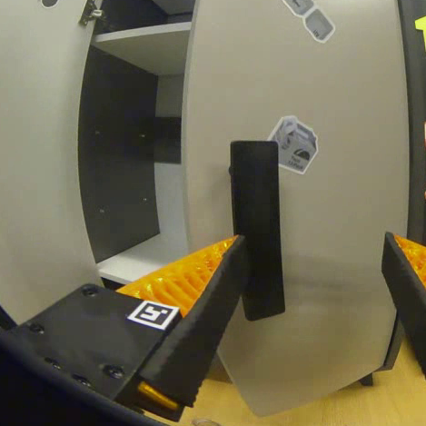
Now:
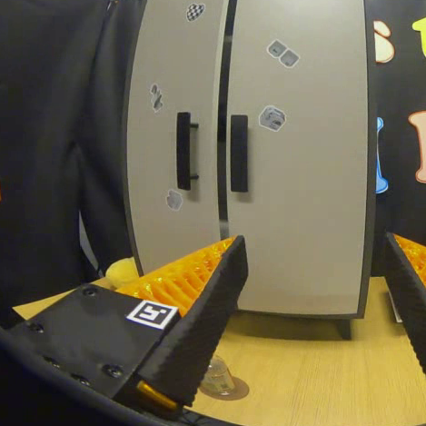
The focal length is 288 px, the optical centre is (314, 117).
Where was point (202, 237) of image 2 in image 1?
hidden
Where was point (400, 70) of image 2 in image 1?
hidden
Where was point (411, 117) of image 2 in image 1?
[419, 128]
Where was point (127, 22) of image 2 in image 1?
hidden
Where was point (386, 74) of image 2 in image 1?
hidden
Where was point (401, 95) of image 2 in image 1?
hidden
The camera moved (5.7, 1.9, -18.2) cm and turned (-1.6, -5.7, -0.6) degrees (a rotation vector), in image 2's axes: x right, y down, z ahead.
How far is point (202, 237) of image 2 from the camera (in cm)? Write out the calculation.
In image 1: hidden, so can't triangulate
Depth by eye ≈ 44.7 cm
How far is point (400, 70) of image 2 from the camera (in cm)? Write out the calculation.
In image 1: hidden, so can't triangulate
Depth by eye ≈ 105.2 cm
